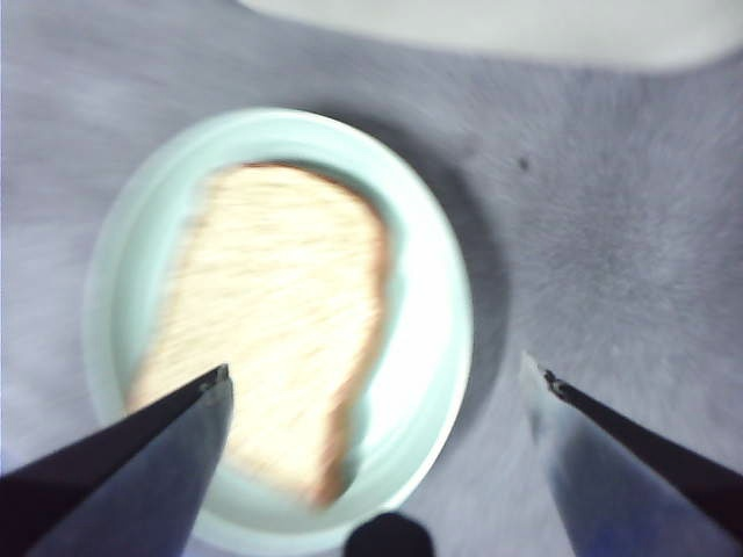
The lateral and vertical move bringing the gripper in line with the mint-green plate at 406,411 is 11 mm to the right and 62 mm down.
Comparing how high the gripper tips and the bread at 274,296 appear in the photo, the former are lower.
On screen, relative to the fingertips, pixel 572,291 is higher.
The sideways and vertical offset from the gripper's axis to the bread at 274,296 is 47 mm to the left and 21 mm down.
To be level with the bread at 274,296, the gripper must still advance 100 mm.
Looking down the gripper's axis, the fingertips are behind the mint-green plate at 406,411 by 72 mm.
